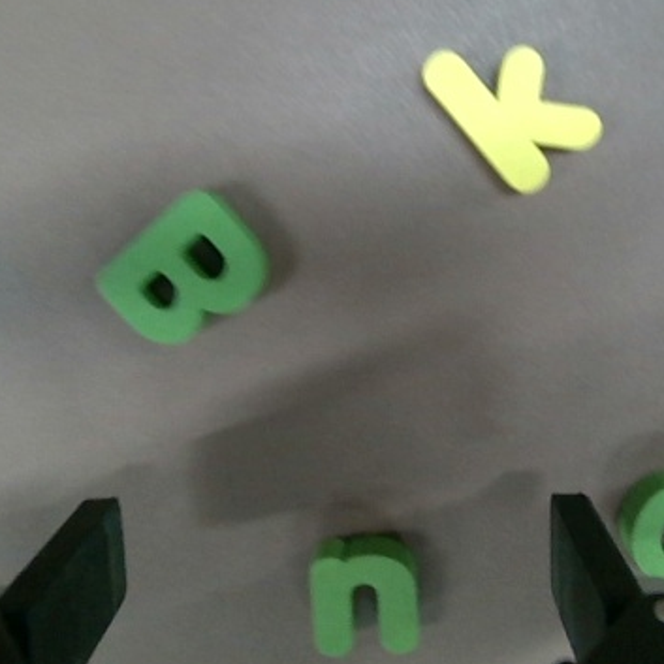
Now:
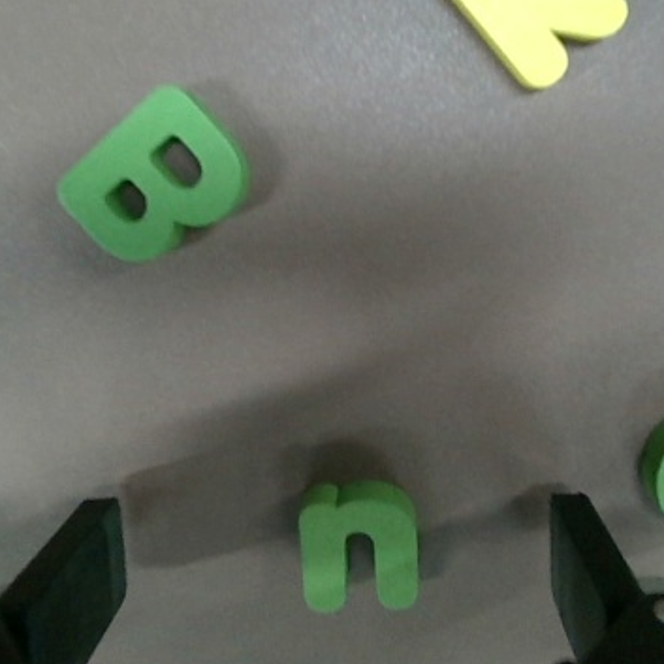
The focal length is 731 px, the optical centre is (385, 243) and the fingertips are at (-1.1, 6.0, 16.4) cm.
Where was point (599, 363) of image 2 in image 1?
[579, 430]
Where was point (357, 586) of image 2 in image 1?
[363, 632]
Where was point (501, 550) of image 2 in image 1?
[493, 599]
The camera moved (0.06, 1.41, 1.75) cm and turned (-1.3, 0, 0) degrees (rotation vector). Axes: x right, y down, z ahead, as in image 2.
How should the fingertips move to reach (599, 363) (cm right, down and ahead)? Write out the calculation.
Match in image 1: (579, 430)
Lens distortion: small
With the camera's turn undone = (579, 430) rotated by (1.3, 0, 0) degrees = (578, 412)
Disparity in y = 412 − 363 = 49 px
Pixels from centre = 412 − 243 = 169 px
Depth = (focal length × move down − pixels from centre × move ahead) ÷ disparity = (731 × 1.41 − 169 × 1.75) ÷ 49 = (1030.71 − 295.75) ÷ 49 = 734.96 ÷ 49 = 15.0 cm
Right of the camera = (x − centre x) × depth ÷ focal length = (599 − 385) × 15.0 ÷ 731 = 4.4 cm
Down from the camera = (y − centre y) × depth ÷ focal length = (363 − 243) × 15.0 ÷ 731 = 2.5 cm
From the fingertips = (right, down, depth) − fingertips = (4.4, 2.5, 15.0) − (-1.1, 6.0, 16.4) = (5.5, -3.5, -1.4) cm
Is that point where the fingertips would close? no
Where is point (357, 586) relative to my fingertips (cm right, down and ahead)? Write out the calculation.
Match in image 1: (363, 632)
Lens distortion: small
With the camera's turn undone = (363, 632) rotated by (1.3, 0, 0) degrees = (363, 611)
Disparity in y = 611 − 586 = 25 px
Pixels from centre = 611 − 243 = 368 px
Depth = (focal length × move down − pixels from centre × move ahead) ÷ disparity = (731 × 1.41 − 368 × 1.75) ÷ 25 = (1030.71 − 644) ÷ 25 = 386.71 ÷ 25 = 15.5 cm
Right of the camera = (x − centre x) × depth ÷ focal length = (357 − 385) × 15.5 ÷ 731 = -0.6 cm
Down from the camera = (y − centre y) × depth ÷ focal length = (586 − 243) × 15.5 ÷ 731 = 7.3 cm
From the fingertips = (right, down, depth) − fingertips = (-0.6, 7.3, 15.5) − (-1.1, 6.0, 16.4) = (0.5, 1.3, -0.9) cm
Is that point where the fingertips would close? maybe
